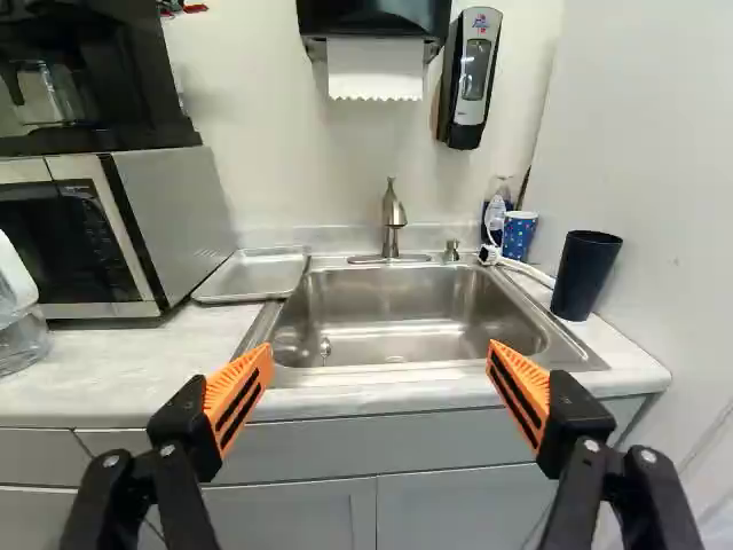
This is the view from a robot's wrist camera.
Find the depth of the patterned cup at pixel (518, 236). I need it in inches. 30.4in
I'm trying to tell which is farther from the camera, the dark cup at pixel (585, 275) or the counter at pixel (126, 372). The dark cup
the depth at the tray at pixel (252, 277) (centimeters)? 72.6cm
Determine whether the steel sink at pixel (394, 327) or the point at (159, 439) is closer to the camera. The point at (159, 439)
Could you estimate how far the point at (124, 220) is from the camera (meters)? 0.451m
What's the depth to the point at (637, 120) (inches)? 18.8in
